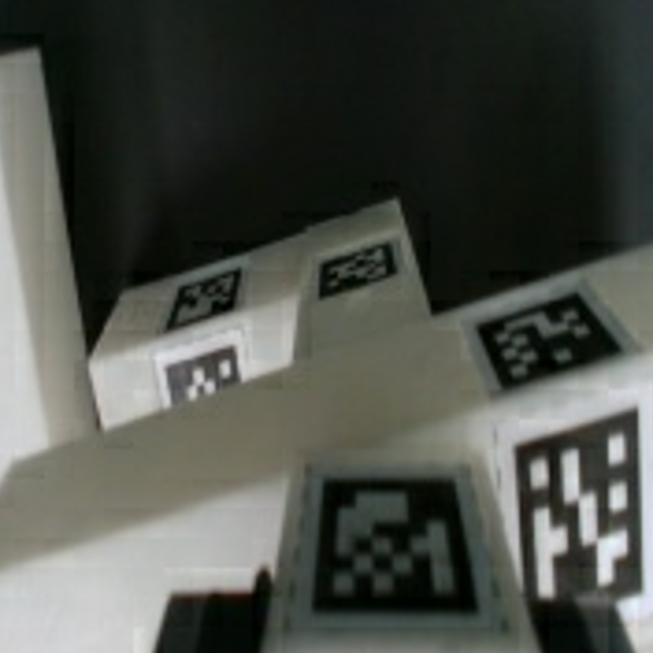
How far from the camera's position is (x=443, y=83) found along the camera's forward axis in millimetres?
181

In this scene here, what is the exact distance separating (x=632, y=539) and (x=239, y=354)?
0.336 ft

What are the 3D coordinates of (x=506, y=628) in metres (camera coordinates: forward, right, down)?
(0.062, 0.019, 0.018)

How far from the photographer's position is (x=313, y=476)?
0.271 ft

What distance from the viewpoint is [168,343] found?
16.4cm

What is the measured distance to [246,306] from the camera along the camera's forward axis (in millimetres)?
165

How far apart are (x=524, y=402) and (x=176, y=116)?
129 mm

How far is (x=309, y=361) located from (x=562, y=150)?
4.22 inches

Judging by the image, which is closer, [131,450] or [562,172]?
[131,450]

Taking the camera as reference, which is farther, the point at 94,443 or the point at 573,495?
the point at 94,443

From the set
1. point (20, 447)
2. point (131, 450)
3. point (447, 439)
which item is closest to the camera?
point (447, 439)

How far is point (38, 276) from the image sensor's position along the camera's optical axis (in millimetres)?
172

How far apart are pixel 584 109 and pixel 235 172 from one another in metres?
0.11

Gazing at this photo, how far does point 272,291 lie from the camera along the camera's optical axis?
167mm

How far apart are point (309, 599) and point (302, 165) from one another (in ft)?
0.42

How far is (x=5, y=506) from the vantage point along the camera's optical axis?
114 mm

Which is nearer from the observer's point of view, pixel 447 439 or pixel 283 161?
pixel 447 439

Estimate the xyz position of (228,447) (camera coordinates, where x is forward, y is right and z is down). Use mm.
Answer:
(104, -17, 12)

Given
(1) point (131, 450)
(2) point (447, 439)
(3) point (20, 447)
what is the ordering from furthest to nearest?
(3) point (20, 447) → (1) point (131, 450) → (2) point (447, 439)

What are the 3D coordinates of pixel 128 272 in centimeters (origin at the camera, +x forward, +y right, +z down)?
(19.3, -6.4, -1.0)

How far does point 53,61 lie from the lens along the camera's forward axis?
0.18 meters

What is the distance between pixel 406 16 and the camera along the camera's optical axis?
0.583ft

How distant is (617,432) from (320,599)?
0.05 meters
